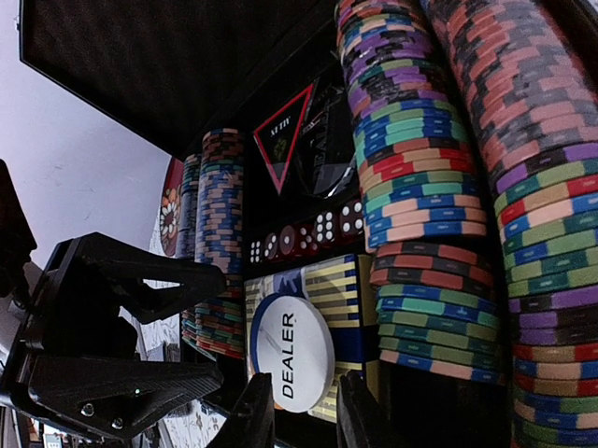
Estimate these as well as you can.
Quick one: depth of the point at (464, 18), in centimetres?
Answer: 6.9 cm
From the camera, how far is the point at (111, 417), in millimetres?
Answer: 113 mm
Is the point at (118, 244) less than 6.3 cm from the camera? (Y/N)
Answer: N
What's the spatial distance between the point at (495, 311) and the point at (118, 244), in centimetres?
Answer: 16.1 cm
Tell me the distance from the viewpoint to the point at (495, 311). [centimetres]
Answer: 6.8 cm
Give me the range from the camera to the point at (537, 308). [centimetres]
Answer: 5.0 cm
